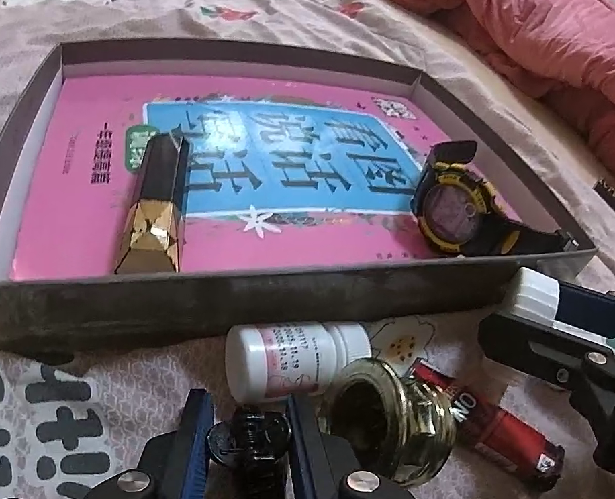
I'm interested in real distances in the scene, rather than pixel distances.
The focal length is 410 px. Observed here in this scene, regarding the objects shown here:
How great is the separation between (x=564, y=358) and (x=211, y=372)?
4.82 inches

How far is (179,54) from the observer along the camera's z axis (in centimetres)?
26.8

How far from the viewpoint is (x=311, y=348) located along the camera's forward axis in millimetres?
130

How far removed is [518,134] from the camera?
1.263ft

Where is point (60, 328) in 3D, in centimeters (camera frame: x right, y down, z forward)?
(-7.5, 2.3, 10.9)

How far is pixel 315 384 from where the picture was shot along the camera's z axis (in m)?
0.129

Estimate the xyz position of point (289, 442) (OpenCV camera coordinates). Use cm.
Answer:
(-0.4, 5.0, 10.0)

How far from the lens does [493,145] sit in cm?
27.9

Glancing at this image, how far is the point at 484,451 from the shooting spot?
134mm

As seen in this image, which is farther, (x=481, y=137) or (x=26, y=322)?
(x=481, y=137)

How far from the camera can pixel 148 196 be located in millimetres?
144

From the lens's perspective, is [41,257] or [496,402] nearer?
[41,257]

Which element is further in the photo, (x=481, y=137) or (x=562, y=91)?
(x=562, y=91)

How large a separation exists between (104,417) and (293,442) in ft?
0.193

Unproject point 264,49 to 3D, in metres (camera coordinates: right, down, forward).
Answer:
(-0.028, -0.153, 0.289)

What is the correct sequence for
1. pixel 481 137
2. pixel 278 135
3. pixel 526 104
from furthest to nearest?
pixel 526 104
pixel 481 137
pixel 278 135

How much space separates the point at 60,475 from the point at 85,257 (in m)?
0.082

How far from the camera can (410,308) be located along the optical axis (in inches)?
6.53

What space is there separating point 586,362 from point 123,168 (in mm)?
208

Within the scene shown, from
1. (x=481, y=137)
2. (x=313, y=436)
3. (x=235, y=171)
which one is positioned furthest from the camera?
(x=481, y=137)

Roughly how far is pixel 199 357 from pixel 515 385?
14.4cm

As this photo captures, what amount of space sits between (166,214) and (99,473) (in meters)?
0.090

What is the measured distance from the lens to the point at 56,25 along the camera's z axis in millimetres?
318
